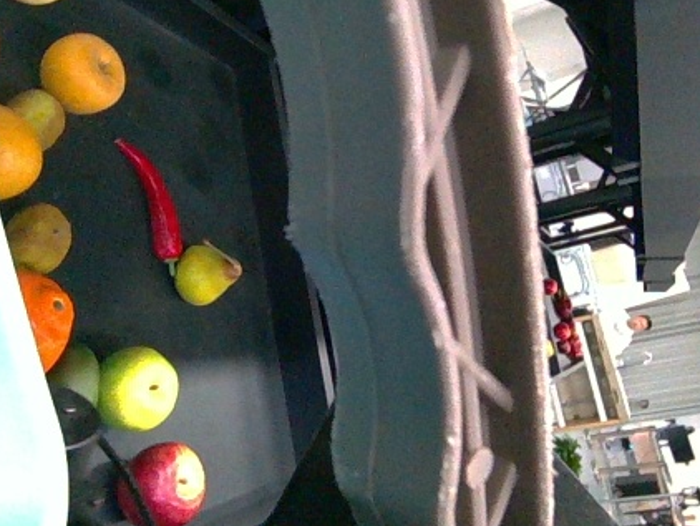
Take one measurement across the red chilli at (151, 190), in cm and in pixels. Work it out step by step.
Real size ≈ 14.2 cm
Endpoints: (135, 144), (175, 259)
Size in the image = √((175 − 135)² + (259 − 144)²) = 122 px
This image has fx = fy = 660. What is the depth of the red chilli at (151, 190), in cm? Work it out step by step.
Distance from the camera = focal length × real size / size in the image = 660 × 14.2 / 122 = 76.8 cm
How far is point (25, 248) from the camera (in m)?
0.567
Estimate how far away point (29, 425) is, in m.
0.205
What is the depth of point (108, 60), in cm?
67.4
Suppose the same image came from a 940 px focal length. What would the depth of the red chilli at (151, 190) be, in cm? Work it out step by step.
Distance from the camera = focal length × real size / size in the image = 940 × 14.2 / 122 = 109.4 cm
